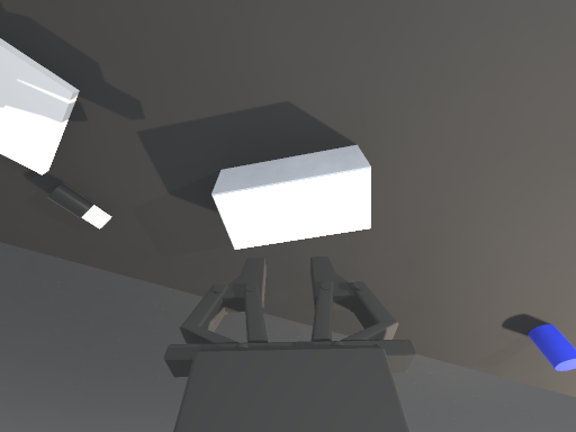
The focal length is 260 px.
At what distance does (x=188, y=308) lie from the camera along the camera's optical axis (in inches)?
53.04

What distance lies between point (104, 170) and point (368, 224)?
19.2cm

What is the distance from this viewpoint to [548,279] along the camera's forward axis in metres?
0.277

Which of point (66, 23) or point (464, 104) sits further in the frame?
point (464, 104)

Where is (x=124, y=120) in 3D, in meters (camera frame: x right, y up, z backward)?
(-0.106, 0.061, -0.171)

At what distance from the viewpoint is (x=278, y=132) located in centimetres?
17.8

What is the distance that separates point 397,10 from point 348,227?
0.413 feet

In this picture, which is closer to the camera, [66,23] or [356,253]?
[66,23]

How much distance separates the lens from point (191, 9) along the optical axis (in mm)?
139

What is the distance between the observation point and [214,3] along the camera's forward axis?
13.8 centimetres

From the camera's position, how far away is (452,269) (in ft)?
0.865

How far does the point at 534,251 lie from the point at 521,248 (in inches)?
0.64

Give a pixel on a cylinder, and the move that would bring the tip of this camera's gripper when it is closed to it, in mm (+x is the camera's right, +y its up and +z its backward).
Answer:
[554, 347], offset (311, -127, -165)

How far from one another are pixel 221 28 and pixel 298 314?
0.886 ft

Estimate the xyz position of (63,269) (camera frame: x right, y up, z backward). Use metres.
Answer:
(-0.981, -0.234, -1.157)

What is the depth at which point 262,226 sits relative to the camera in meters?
0.180

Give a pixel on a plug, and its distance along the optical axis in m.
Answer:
(79, 205), 0.194 m

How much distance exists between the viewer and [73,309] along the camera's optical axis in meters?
1.327

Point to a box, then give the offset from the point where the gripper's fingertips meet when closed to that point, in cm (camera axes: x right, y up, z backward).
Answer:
(295, 197), offset (0.5, 3.8, -2.2)
